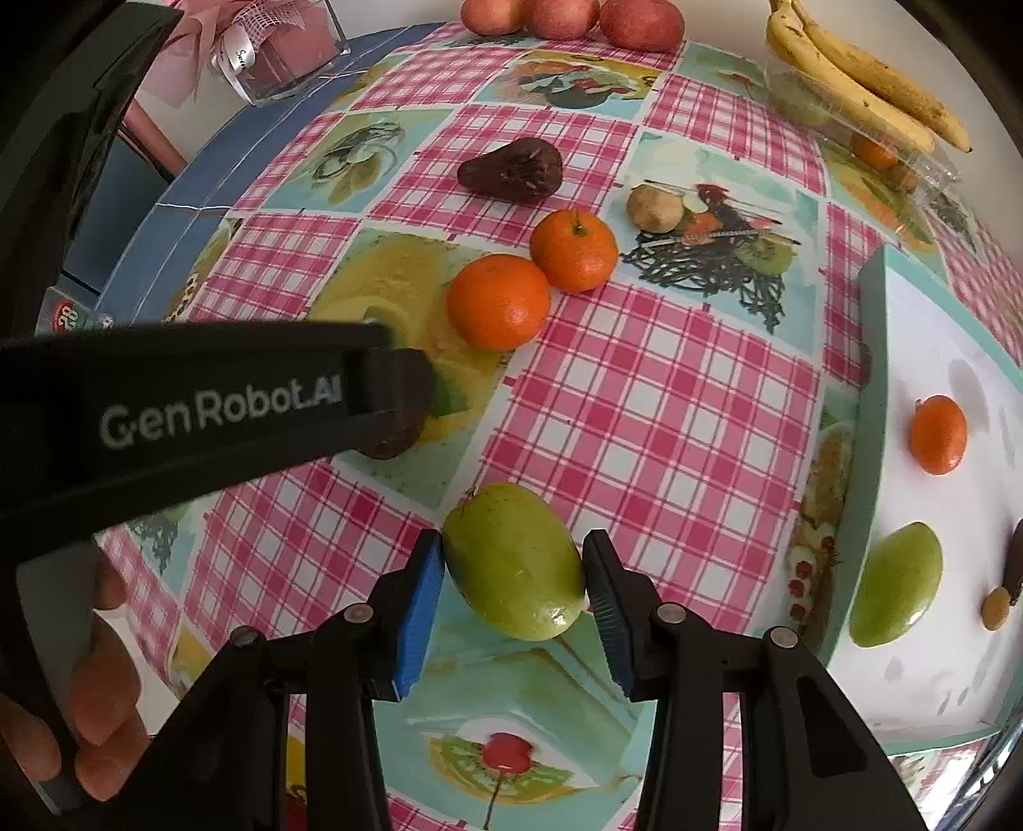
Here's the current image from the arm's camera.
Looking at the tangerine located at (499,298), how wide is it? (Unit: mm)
38
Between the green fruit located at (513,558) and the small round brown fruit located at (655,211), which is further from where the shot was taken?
small round brown fruit
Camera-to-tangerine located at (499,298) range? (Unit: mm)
131
